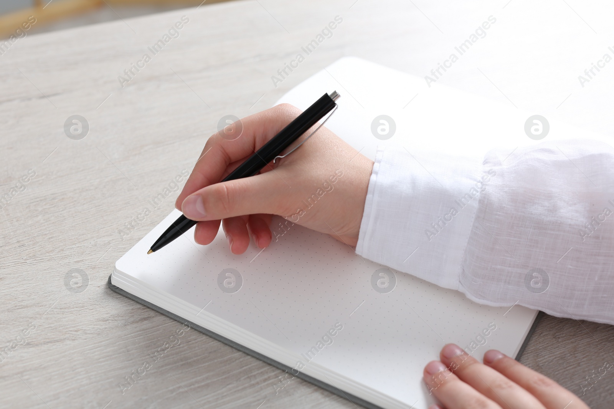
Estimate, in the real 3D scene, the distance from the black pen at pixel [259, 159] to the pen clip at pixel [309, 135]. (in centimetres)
3 cm
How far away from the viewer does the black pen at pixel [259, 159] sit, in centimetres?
39 cm
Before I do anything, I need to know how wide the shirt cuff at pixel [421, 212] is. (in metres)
0.07 m
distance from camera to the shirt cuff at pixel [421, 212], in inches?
15 in
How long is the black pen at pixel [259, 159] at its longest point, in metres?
0.14 m
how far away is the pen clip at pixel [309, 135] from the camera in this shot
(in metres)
0.41 m
